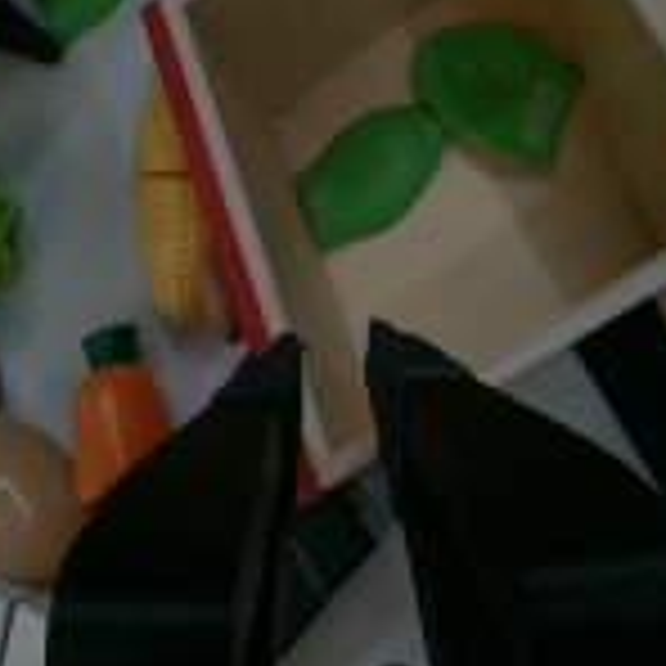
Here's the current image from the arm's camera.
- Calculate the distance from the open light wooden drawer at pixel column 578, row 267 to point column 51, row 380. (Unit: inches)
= 8.4
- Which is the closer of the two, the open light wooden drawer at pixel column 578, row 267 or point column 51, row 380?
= open light wooden drawer at pixel column 578, row 267
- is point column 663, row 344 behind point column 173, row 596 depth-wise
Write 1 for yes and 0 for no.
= 1
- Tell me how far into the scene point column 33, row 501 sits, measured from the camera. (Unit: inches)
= 10.3
